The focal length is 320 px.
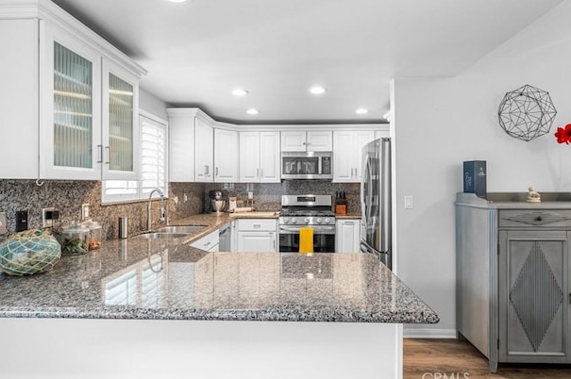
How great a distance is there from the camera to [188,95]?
133 inches

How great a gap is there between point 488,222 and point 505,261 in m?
0.30

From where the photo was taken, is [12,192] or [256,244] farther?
[256,244]

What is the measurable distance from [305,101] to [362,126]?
1.33 m

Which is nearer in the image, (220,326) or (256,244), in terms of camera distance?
(220,326)

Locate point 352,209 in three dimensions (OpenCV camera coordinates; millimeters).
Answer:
(1038, 313, 4987)

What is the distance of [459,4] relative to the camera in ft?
5.40

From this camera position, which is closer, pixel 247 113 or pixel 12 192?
pixel 12 192

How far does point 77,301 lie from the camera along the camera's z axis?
1150 mm

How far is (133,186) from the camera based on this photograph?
9.56 feet

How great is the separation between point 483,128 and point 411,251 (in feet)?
4.15

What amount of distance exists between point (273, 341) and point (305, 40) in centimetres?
176

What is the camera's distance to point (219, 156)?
14.7 feet

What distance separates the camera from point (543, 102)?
108 inches

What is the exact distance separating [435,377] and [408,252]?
1.00m

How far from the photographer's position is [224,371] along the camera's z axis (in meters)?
1.19

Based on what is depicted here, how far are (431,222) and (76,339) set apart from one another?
8.89 ft

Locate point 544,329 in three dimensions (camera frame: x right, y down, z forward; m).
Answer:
(1.87, 1.02, 2.33)

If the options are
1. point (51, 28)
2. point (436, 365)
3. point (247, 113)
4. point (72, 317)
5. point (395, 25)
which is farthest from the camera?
point (247, 113)

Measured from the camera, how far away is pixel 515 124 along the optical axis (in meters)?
2.79

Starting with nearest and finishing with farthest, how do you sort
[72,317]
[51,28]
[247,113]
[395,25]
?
[72,317] < [51,28] < [395,25] < [247,113]

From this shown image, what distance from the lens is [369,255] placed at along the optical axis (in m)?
1.90

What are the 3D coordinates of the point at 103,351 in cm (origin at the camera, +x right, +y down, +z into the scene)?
(-67, 59, 120)
